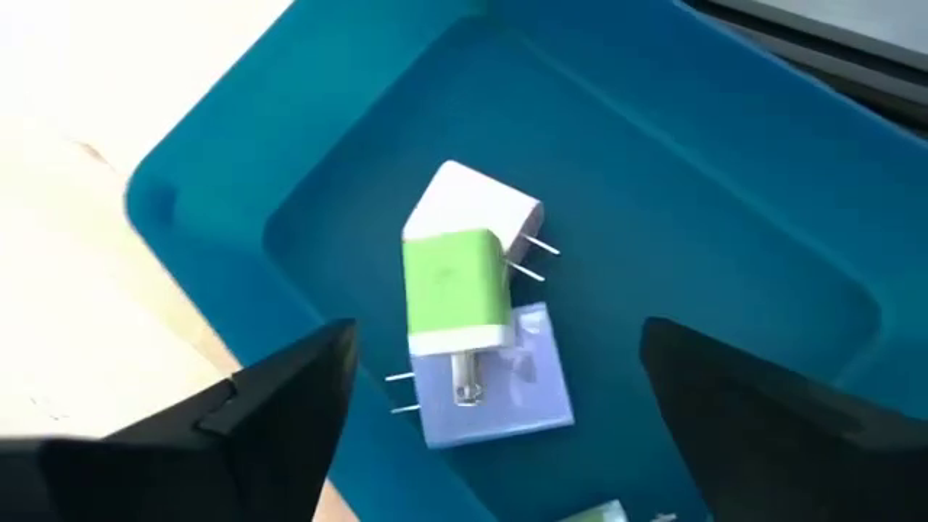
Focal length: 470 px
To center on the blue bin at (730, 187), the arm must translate right.
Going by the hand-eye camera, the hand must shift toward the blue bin up.
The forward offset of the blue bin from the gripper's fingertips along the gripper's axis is 3.9 inches.
